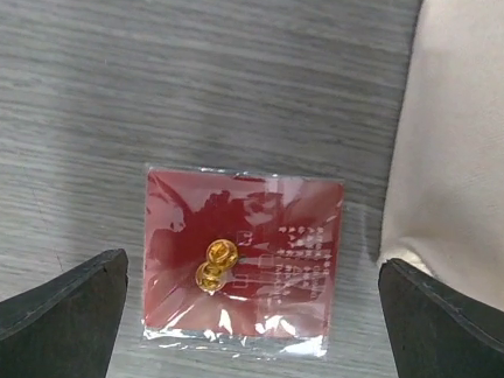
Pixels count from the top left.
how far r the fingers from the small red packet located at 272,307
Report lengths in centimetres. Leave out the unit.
2.9

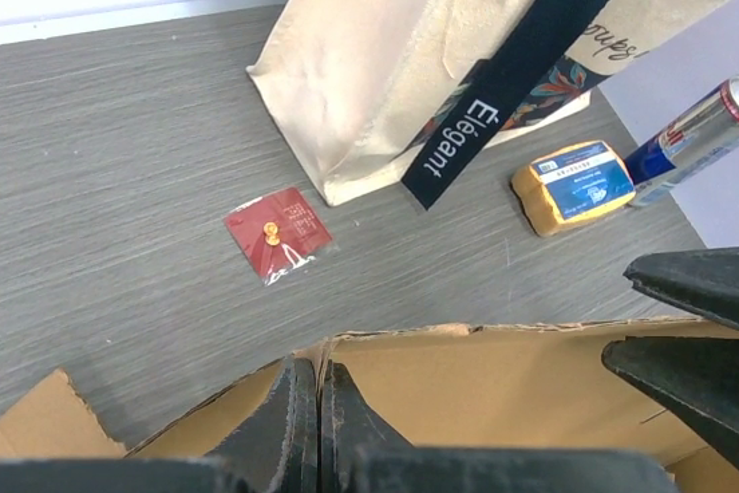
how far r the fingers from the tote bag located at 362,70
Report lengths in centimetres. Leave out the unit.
29.7

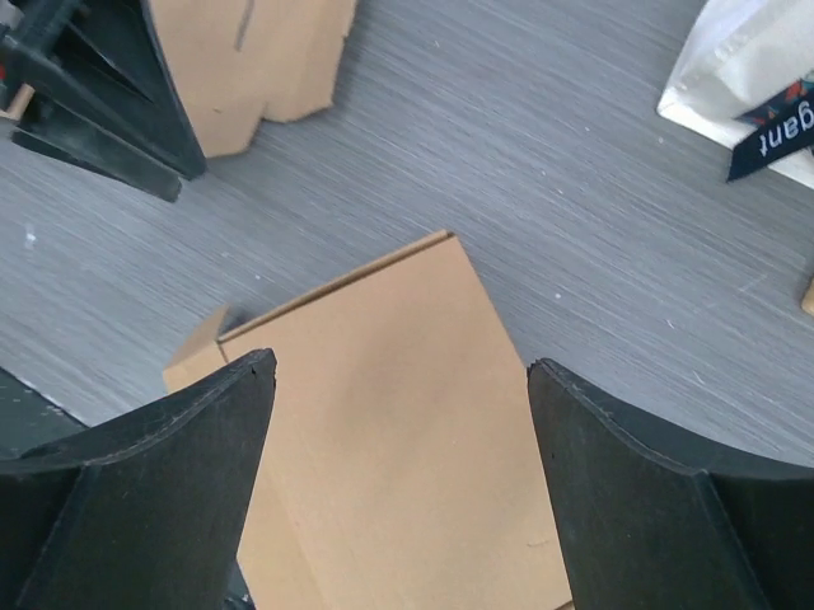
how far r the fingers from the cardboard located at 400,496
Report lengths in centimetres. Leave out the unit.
21.3

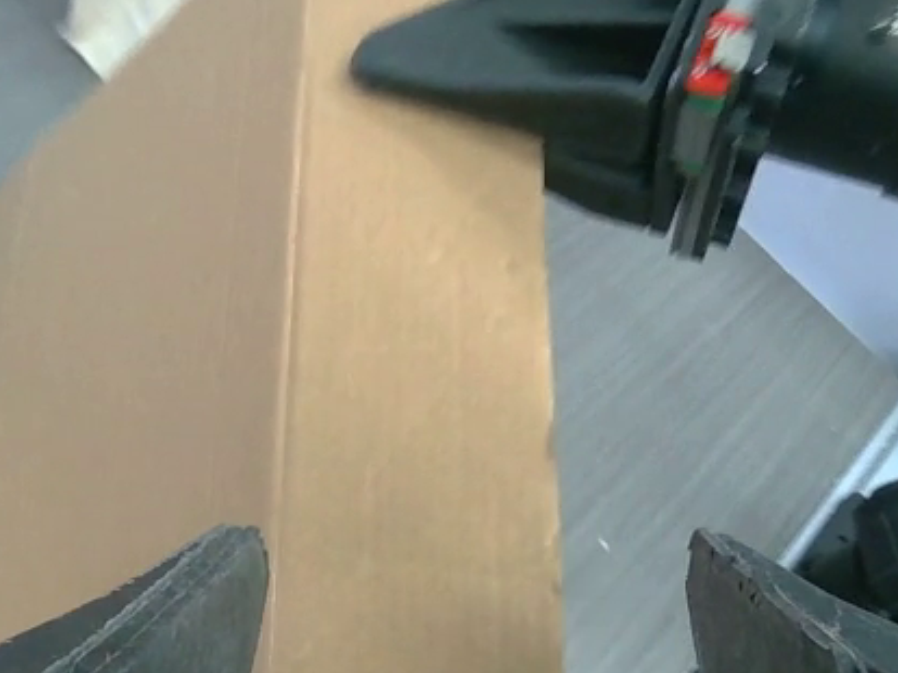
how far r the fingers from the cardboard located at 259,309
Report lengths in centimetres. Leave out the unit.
8.7

